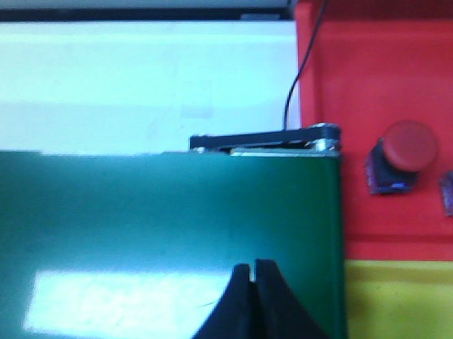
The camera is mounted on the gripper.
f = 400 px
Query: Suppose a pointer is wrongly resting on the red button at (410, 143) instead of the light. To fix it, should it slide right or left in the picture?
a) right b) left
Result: b
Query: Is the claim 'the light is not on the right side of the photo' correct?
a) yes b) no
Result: a
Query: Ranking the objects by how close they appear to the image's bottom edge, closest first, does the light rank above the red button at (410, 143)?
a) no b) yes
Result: b
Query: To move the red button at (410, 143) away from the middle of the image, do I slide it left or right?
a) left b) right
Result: b
